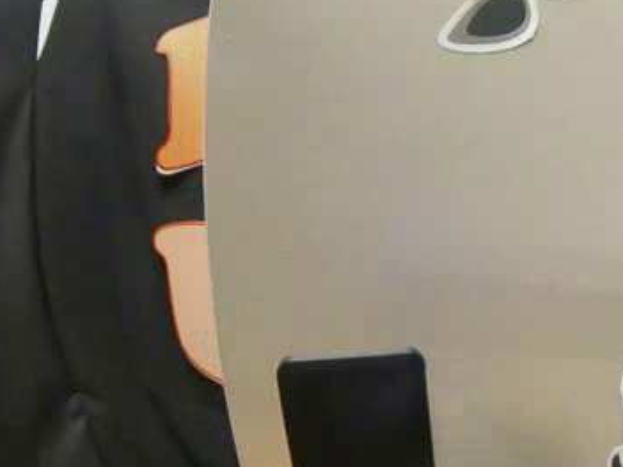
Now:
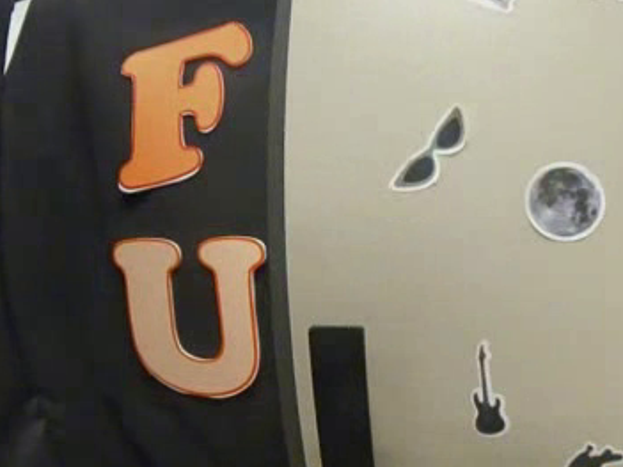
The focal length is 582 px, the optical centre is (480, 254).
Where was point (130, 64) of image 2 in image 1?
[165, 42]
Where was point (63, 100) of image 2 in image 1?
[98, 84]
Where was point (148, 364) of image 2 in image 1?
[192, 357]
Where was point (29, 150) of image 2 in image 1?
[64, 137]
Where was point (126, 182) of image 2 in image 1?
[164, 163]
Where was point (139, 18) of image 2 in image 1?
out of view
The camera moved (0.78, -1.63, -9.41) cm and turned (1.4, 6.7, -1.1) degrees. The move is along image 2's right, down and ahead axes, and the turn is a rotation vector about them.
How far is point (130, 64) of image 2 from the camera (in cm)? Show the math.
Same point in image 1: (165, 42)
Lens distortion: too large to triangulate
Estimated depth ≈ 92.5 cm
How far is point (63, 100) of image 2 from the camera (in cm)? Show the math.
Same point in image 1: (98, 84)
Lens distortion: too large to triangulate
Estimated depth ≈ 94.0 cm
